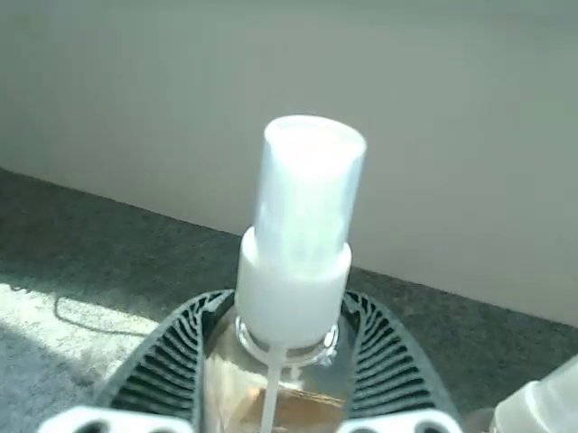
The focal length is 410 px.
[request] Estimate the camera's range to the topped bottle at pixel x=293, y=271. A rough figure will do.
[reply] 3 inches
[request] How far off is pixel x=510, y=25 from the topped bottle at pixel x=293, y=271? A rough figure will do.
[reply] 8 inches
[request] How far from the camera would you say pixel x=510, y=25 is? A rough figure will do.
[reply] 9 inches
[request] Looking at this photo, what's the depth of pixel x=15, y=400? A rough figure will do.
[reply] 10 inches
